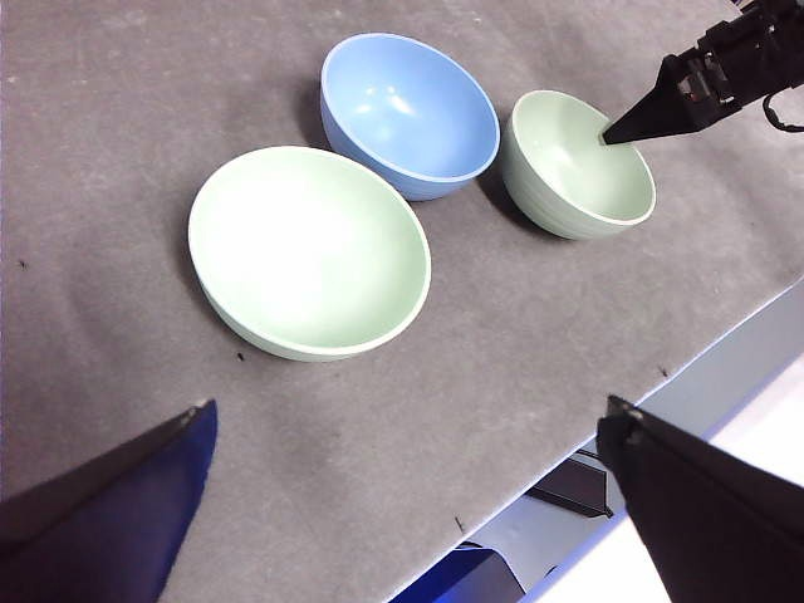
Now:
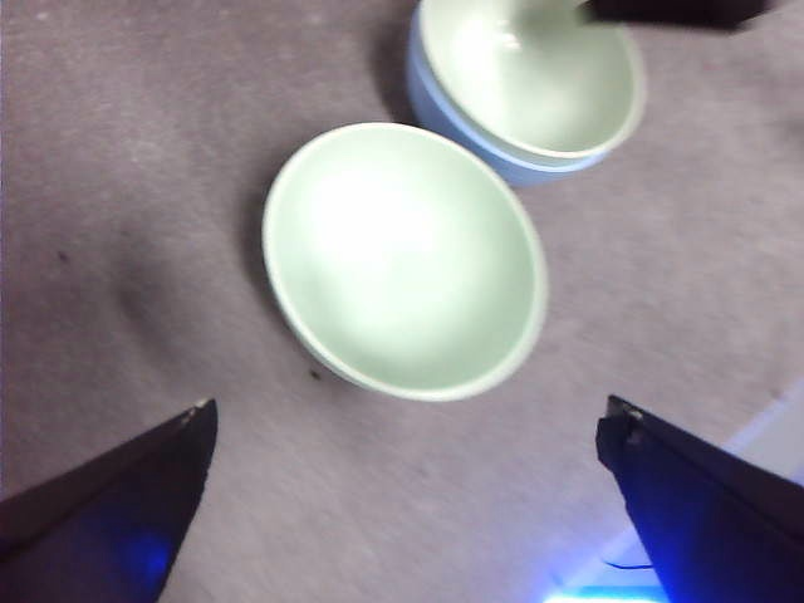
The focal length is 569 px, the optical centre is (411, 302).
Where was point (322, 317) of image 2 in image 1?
[244, 305]
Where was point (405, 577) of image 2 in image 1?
[320, 521]
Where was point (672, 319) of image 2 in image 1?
[565, 310]
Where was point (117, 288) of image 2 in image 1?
[69, 288]
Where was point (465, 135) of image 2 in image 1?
[364, 157]
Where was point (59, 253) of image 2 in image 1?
[20, 261]
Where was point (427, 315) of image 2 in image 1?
[340, 305]
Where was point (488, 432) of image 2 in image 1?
[397, 403]
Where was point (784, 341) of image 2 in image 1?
[670, 327]
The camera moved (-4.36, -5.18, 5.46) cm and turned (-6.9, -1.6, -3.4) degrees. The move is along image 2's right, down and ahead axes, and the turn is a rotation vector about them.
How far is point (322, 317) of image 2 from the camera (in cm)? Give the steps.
In image 1: (244, 305)
Lens distortion: small
With the camera's turn undone = (244, 305) rotated by (6.9, 1.6, 3.4) degrees = (262, 227)
Disparity in y = 227 - 317 = -90 px
Pixels from centre = 227 - 302 = -75 px
Depth = (focal length · move down - pixels from centre · move ahead) / disparity = (569 · (-5.18) - (-75) · 5.46) / (-90) = (-2947.42 - (-409.5)) / (-90) = -2537.92 / (-90) = 28.2 cm
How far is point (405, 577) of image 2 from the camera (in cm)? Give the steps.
In image 1: (320, 521)
Lens distortion: small
With the camera's turn undone = (320, 521) rotated by (6.9, 1.6, 3.4) degrees = (329, 440)
Disparity in y = 440 - 577 = -137 px
Pixels from centre = 440 - 302 = 138 px
Depth = (focal length · move down - pixels from centre · move ahead) / disparity = (569 · (-5.18) - 138 · 5.46) / (-137) = (-2947.42 - 753.48) / (-137) = -3700.9 / (-137) = 27.0 cm
